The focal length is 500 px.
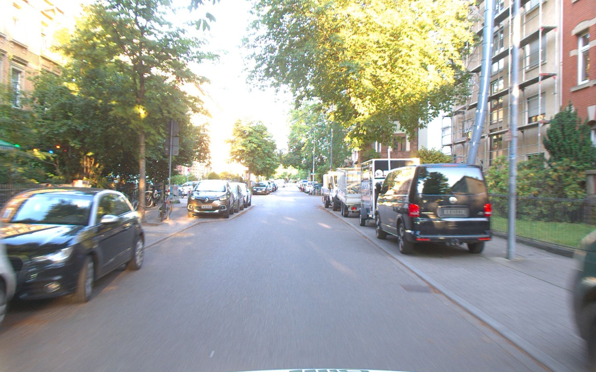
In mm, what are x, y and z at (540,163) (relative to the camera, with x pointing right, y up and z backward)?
(9790, 867, -20286)

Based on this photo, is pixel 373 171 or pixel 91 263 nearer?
pixel 91 263

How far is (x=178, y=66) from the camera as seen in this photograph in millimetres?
18162

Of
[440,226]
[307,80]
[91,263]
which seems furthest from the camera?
[307,80]

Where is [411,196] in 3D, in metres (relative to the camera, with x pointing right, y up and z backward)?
(2.43, -0.21, -10.76)

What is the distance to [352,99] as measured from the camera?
26375mm

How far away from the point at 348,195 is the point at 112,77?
11.1 m

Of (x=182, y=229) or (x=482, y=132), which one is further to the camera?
(x=482, y=132)

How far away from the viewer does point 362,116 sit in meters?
26.7

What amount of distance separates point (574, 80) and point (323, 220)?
1214cm

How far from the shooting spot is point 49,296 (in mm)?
5998

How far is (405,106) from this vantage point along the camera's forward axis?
24.4m

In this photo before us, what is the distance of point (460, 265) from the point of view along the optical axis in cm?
967

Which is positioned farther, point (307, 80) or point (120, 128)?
point (307, 80)

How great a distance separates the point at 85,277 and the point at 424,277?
5.36 m

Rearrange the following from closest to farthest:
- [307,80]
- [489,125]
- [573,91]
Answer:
[573,91] → [307,80] → [489,125]

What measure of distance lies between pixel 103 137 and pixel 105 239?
1380cm

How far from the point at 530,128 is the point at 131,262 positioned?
22.4 meters

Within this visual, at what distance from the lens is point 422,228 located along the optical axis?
10.7 meters

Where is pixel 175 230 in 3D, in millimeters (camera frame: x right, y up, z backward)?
(-3947, -1371, -16296)

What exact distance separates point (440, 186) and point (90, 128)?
13.0 m

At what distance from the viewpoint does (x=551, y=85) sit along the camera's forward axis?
23236mm

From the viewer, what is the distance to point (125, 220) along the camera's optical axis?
27.1 feet
